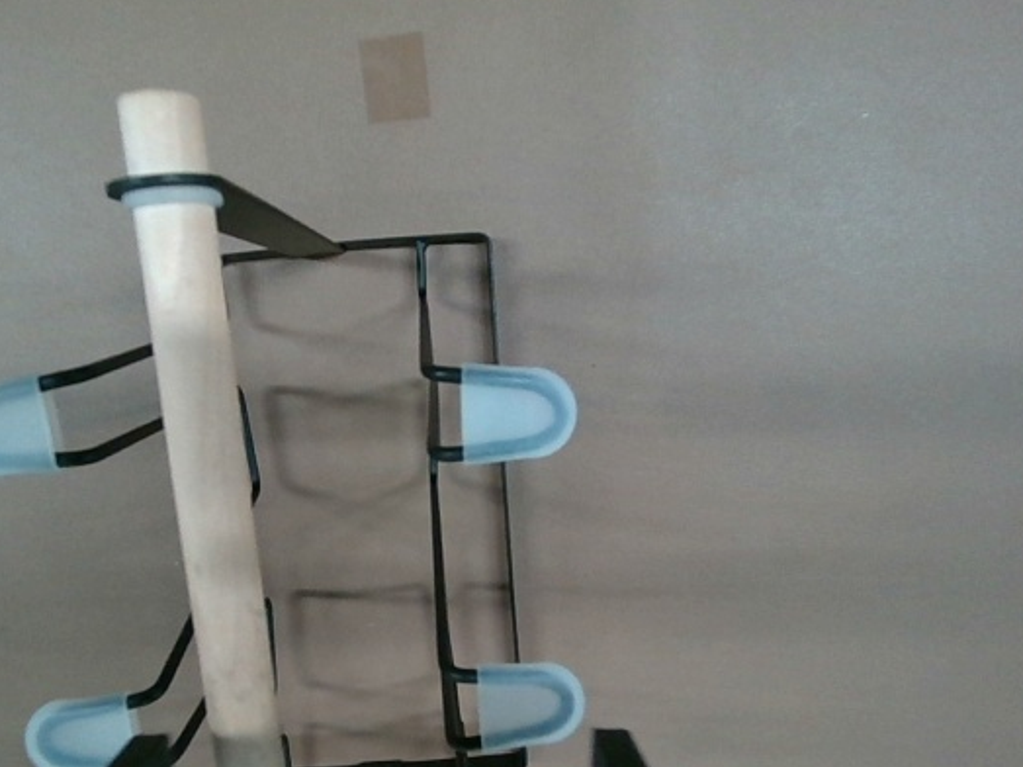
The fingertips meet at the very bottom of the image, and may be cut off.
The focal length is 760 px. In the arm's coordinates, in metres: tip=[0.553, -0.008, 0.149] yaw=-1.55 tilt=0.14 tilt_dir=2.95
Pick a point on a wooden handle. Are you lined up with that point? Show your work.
Wooden handle: pixel (163, 132)
Going straight down, the gripper lands at: (418, 529)
Offset right in the image ≈ -0.029 m
Offset up in the image ≈ 0.123 m
Image right, in the arm's axes = (cos(yaw), sin(yaw)) = (cos(-1.55), sin(-1.55)) = (0.021, -1.000)
Image up, in the arm's axes = (-sin(yaw), cos(yaw)) = (1.000, 0.021)
Move = offset right · image right + offset up · image up = -0.029 · (0.021, -1.000) + 0.123 · (1.000, 0.021) = (0.122, 0.032) m
Goal = tip + move = (0.553, -0.008) + (0.122, 0.032) = (0.675, 0.024) m
Length of the move = √(0.122² + 0.032²) = 0.126 m
Lined up (within 0.02 m)? 0.126 ≥ 0.02, so no
